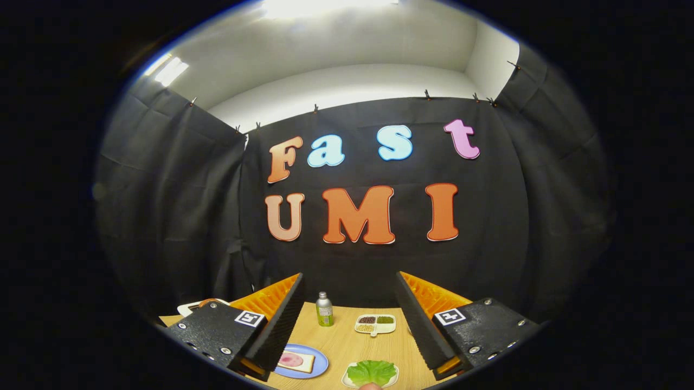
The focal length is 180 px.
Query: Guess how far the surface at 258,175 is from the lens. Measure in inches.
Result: 48 inches
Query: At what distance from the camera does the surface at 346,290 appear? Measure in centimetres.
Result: 85 centimetres
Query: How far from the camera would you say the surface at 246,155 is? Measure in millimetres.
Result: 1337 millimetres
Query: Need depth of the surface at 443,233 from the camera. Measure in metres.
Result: 0.78 metres
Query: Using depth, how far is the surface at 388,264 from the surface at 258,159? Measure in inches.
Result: 50 inches
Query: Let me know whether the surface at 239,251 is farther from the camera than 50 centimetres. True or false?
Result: True
